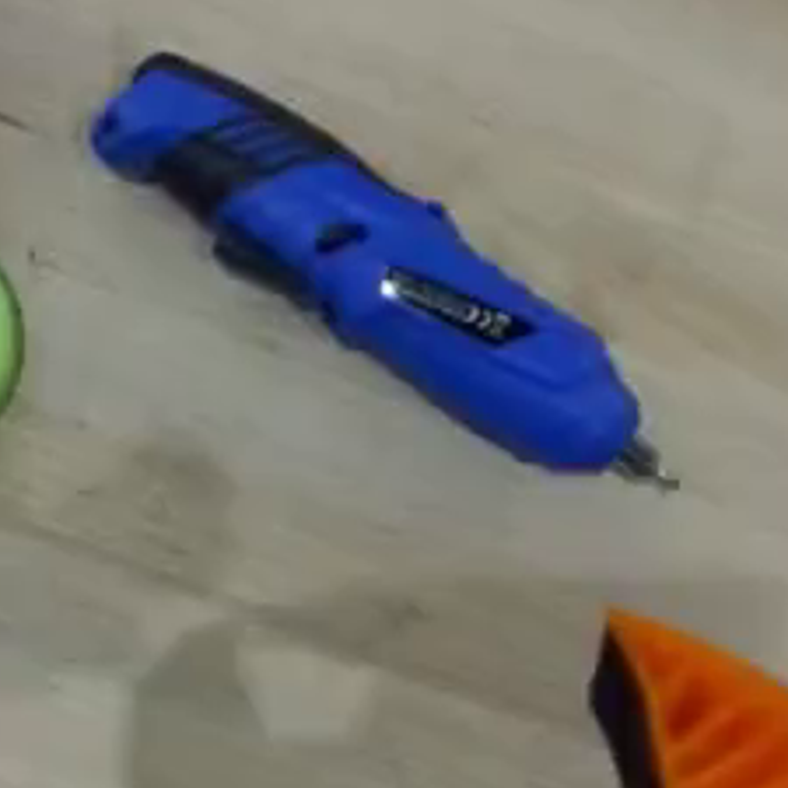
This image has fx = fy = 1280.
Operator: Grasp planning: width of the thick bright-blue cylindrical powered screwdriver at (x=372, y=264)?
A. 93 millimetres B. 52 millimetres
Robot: B
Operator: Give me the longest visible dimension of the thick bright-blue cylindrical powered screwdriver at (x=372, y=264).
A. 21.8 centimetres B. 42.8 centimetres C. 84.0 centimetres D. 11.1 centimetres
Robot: A
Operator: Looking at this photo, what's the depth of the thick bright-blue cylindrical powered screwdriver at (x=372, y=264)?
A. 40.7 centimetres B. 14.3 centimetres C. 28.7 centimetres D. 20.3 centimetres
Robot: A
